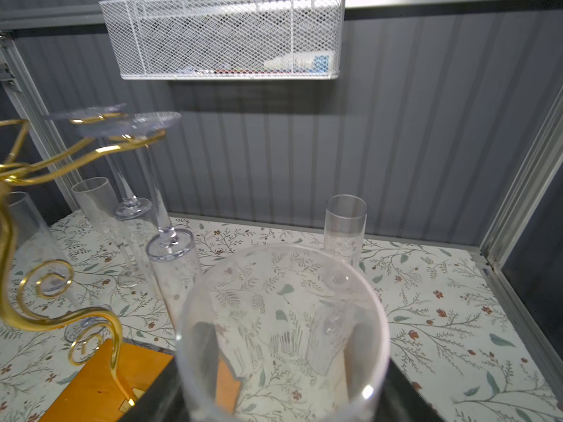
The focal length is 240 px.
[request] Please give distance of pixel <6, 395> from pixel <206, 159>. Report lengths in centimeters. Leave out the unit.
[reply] 51.2
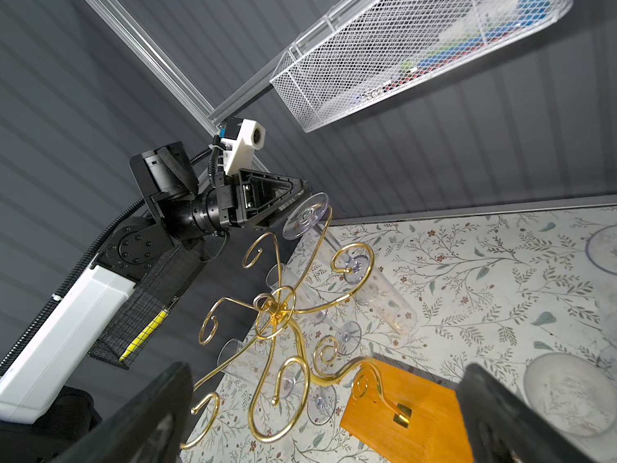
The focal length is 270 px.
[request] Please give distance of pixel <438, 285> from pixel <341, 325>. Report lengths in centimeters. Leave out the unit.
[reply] 23.8
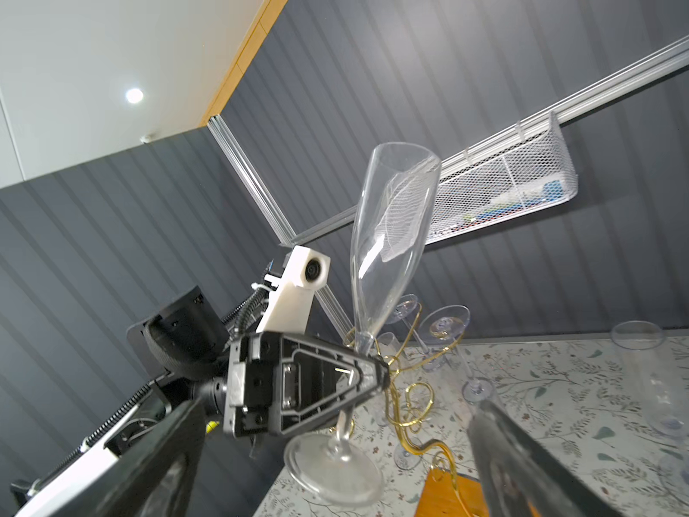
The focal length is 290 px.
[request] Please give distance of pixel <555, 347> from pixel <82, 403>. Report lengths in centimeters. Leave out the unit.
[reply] 105.8
